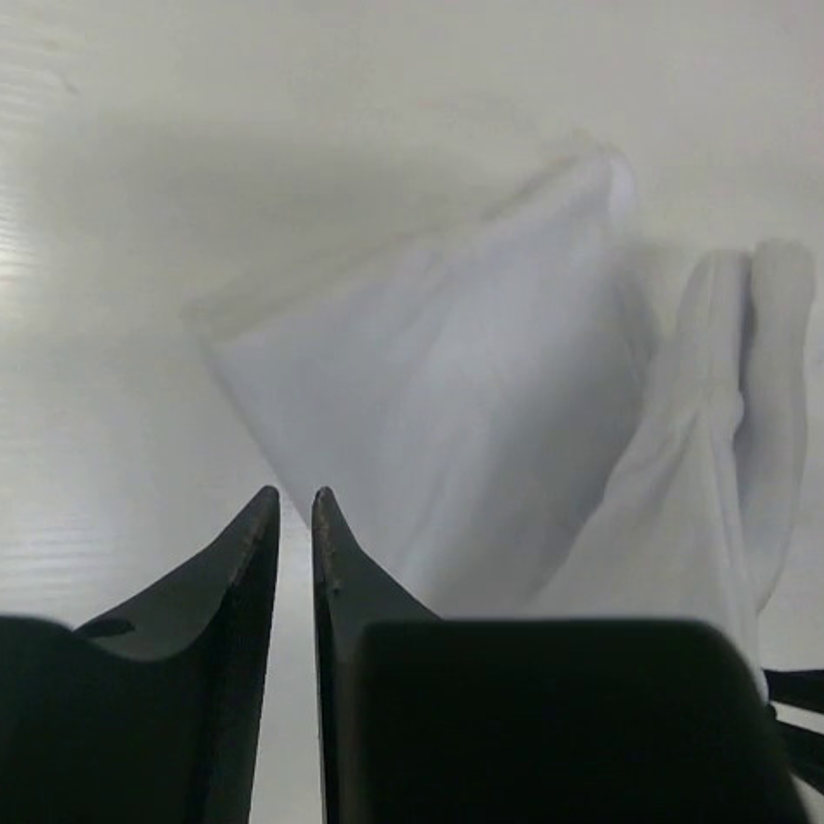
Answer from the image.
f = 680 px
Along the tool axis, the clothing at (459, 416) sits beyond the tool tip by ten centimetres.
The TCP must translate sideways to align with the clothing at (459, 416), by six centimetres right.
